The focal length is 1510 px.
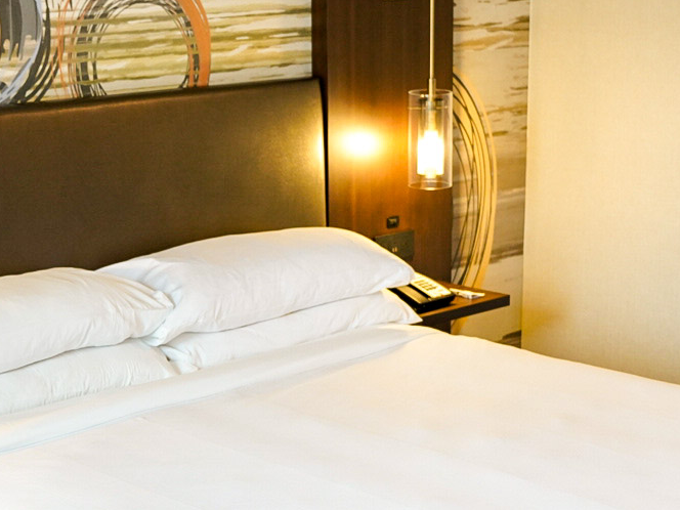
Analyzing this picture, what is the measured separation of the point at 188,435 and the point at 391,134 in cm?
158

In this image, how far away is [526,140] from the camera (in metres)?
4.86

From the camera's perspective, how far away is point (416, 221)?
446 centimetres

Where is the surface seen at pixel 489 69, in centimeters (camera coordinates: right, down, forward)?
(45, -56, 467)

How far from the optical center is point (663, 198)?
14.9 feet

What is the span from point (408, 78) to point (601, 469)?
1781 mm

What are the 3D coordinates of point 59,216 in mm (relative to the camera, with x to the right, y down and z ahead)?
(-663, -91, 3542)

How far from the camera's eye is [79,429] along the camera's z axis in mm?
3023

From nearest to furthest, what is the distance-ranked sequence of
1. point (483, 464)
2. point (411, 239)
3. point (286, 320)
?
point (483, 464)
point (286, 320)
point (411, 239)

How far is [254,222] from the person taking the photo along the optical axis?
13.1 feet

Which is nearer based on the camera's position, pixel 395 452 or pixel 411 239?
pixel 395 452

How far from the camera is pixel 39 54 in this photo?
11.7 feet

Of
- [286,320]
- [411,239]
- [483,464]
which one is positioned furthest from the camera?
[411,239]

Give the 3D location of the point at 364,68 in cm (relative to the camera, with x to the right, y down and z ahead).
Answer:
(6, -52, 422)

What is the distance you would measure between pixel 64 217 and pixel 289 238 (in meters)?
0.58

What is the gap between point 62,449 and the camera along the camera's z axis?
2.89 meters

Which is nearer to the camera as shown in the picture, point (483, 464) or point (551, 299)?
point (483, 464)

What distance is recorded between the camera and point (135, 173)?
3693 millimetres

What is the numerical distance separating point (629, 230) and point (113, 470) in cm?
231

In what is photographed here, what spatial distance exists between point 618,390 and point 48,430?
4.07ft

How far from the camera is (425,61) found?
439cm

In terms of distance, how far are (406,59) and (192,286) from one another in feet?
3.92

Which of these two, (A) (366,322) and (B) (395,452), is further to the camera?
(A) (366,322)
